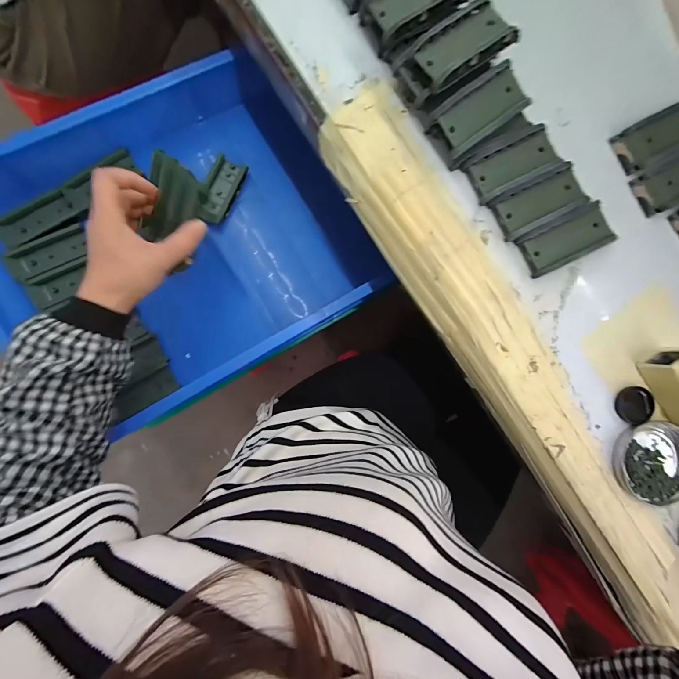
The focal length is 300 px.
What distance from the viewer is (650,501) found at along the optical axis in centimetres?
29.3

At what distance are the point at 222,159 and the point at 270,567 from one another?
0.49 m

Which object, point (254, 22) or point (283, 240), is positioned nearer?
point (254, 22)

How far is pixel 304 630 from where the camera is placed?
117 millimetres

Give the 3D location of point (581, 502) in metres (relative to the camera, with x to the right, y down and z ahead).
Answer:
(0.233, 0.157, 0.291)

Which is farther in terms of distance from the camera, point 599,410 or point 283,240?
point 283,240

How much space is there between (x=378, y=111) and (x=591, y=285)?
0.29 metres

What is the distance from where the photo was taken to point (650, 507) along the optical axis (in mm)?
293

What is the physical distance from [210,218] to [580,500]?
0.54 m

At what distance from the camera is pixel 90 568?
0.433 ft

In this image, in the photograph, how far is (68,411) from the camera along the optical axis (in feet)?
0.83

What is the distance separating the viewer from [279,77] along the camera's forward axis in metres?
0.33

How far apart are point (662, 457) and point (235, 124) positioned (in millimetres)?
673

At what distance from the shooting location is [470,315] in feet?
0.93

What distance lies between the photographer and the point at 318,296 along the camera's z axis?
0.46 meters

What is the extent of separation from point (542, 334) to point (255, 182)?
43.1 centimetres

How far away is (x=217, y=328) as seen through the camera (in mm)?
441

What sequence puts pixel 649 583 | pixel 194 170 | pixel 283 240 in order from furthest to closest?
pixel 194 170, pixel 283 240, pixel 649 583

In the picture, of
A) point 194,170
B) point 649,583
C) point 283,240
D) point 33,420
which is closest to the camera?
point 33,420

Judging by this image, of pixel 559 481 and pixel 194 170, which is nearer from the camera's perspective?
pixel 559 481

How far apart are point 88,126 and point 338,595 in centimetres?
58.2

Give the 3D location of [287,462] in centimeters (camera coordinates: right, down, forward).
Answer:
(-5.6, 13.3, 32.6)

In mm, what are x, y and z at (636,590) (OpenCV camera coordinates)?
(287, 243, 292)
